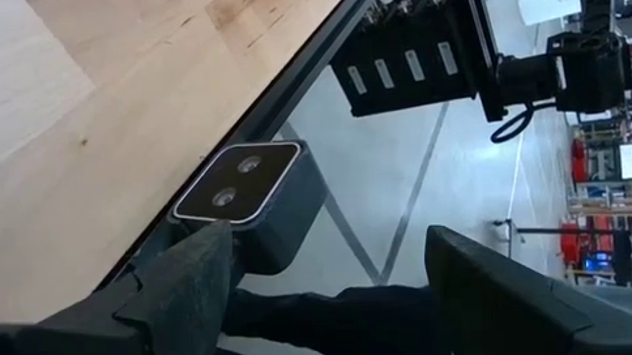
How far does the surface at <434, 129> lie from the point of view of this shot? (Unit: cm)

around 278.9 cm

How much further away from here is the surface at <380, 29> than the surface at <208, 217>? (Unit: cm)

around 39.4 cm

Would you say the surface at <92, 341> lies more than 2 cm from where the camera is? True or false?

true

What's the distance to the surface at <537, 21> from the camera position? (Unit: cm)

around 543.3 cm

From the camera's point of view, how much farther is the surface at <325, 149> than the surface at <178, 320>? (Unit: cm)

around 168.8 cm

